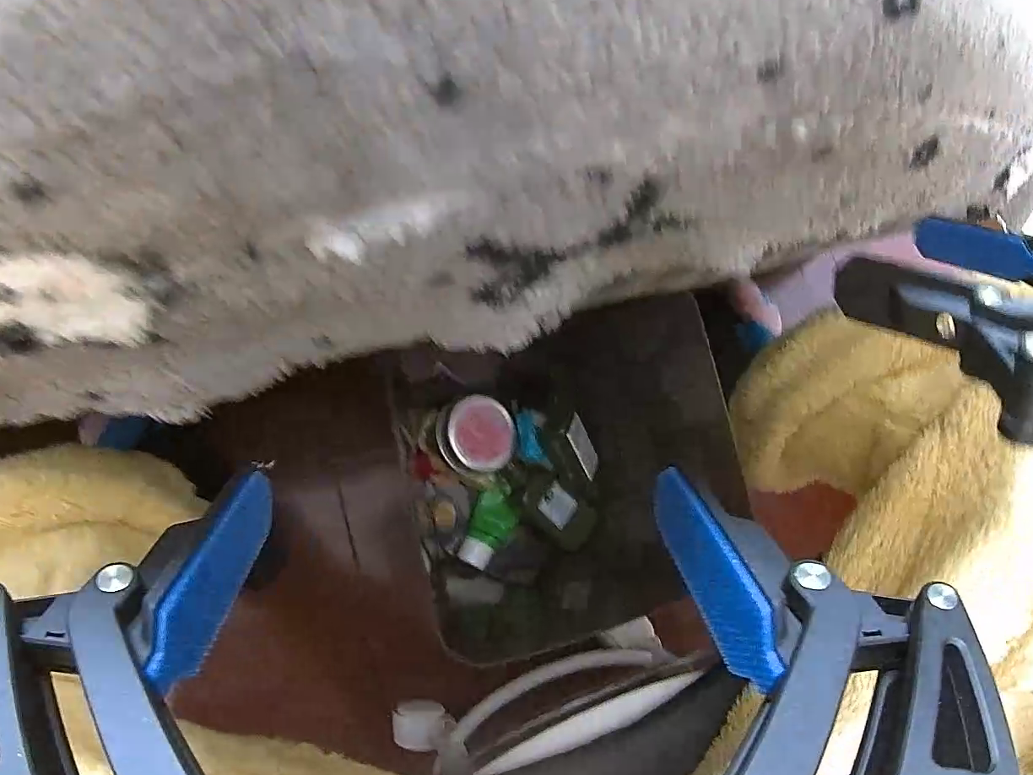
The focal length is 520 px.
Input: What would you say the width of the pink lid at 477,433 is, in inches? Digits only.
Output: 2.4
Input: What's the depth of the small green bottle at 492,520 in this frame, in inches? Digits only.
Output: 17.1
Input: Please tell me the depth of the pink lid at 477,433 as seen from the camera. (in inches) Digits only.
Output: 16.9
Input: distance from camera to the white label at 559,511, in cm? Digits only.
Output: 43.6
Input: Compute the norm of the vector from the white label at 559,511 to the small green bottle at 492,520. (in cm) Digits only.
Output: 5.9
